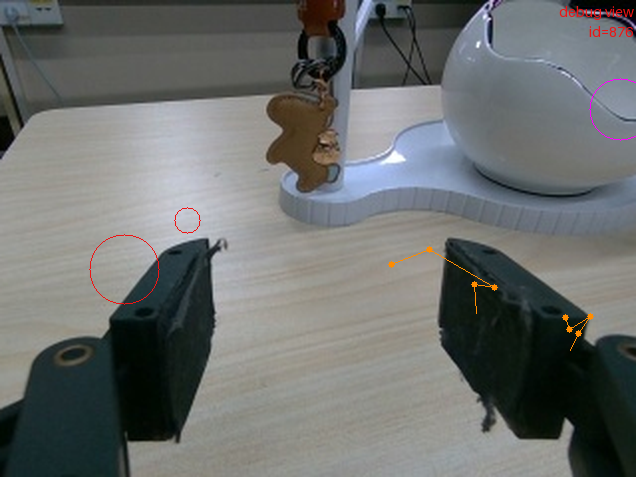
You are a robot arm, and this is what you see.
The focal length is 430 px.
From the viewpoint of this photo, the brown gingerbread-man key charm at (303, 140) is 23cm away.
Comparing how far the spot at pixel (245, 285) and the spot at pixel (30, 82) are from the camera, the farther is the spot at pixel (30, 82).
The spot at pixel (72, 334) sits 17cm from the camera.
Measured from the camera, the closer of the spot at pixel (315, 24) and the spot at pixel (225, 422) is the spot at pixel (225, 422).
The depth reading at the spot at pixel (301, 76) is 22cm.
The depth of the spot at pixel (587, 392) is 7cm.
